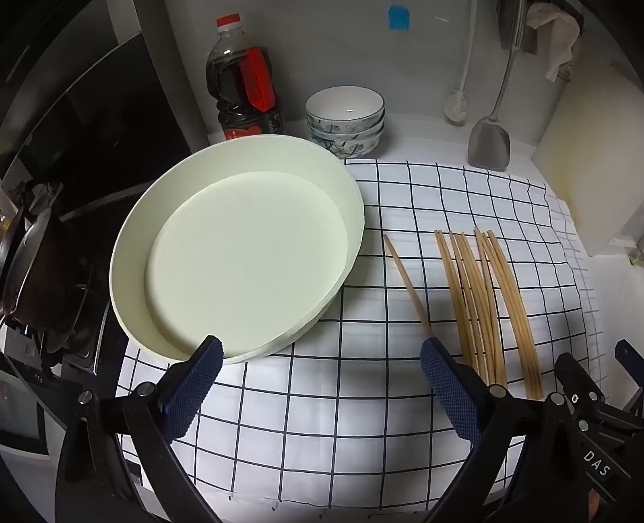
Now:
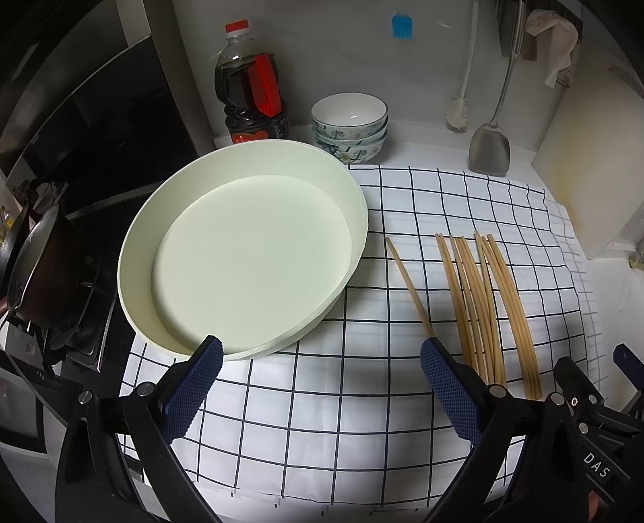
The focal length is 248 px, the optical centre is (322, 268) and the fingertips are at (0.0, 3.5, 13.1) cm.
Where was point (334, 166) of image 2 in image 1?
[330, 161]
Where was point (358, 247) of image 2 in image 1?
[355, 244]
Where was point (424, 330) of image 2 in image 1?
[424, 329]
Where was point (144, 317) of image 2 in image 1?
[137, 320]
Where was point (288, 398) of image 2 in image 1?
[284, 401]
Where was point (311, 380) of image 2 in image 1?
[307, 382]
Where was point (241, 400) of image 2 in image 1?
[237, 403]
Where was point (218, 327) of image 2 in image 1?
[212, 329]
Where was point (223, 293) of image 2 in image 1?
[217, 294]
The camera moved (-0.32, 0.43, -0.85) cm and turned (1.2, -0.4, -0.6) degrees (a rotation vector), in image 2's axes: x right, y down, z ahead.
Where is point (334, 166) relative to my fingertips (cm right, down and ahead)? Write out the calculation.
Same point in image 1: (330, 161)
Lens distortion: small
Without the rotation = (330, 161) rotated by (-1.2, 0.4, 0.6) degrees = (333, 167)
Shift in x = 333 - 334 = -1 px, too small to triangulate
Depth by eye ≈ 26.9 cm
Right of the camera ≈ 1.4 cm
Down from the camera ≈ -11.9 cm
From the fingertips = (right, down, depth) - fingertips = (1.4, -11.9, 26.9) - (0.0, 3.5, 13.1) = (1.4, -15.4, 13.8) cm
Between the fingers? no
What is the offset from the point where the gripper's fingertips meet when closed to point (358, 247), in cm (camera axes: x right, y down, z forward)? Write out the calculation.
Same point in image 1: (355, 244)
Lens distortion: small
Without the rotation = (355, 244) rotated by (-1.2, 0.4, 0.6) degrees = (357, 250)
Shift in y = 250 - 247 = 3 px, too small to triangulate
Depth by eye ≈ 20.7 cm
Right of the camera = (x - centre x) × depth / focal length = (358 - 322) × 20.7 / 248 = 3.0 cm
Down from the camera = (y - centre y) × depth / focal length = (247 - 268) × 20.7 / 248 = -1.8 cm
From the fingertips = (right, down, depth) - fingertips = (3.0, -1.8, 20.7) - (0.0, 3.5, 13.1) = (3.0, -5.3, 7.6) cm
Between the fingers? no
